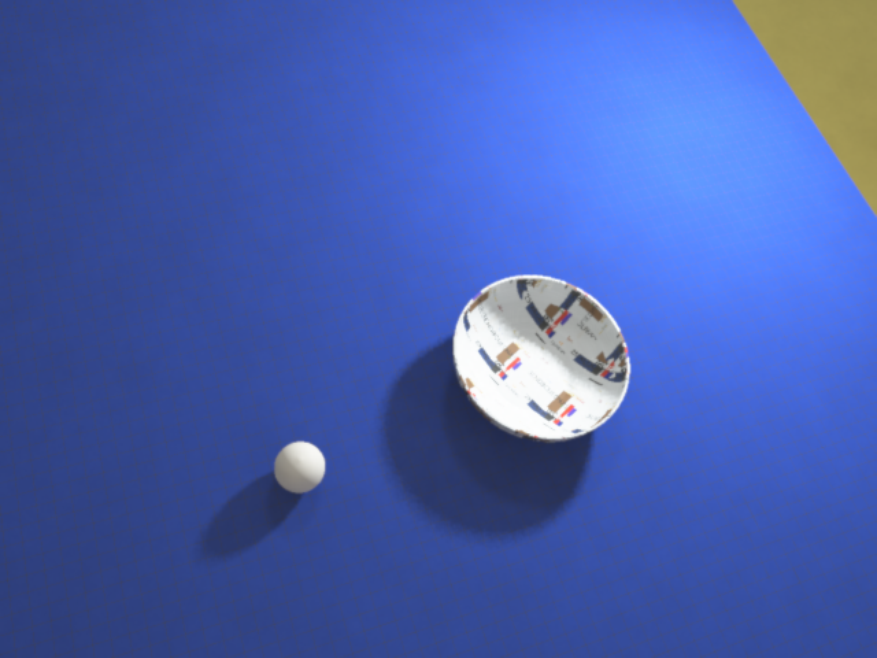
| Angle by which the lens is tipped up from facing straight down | 29 degrees |
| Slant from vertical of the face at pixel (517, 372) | 90 degrees |
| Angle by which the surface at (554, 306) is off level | 45 degrees |
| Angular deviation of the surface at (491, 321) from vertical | 55 degrees |
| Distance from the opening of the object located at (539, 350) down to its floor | 0.042 meters |
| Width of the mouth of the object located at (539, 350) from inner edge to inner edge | 0.152 meters |
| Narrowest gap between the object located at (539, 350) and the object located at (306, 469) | 0.128 meters |
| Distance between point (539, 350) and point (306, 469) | 0.246 meters |
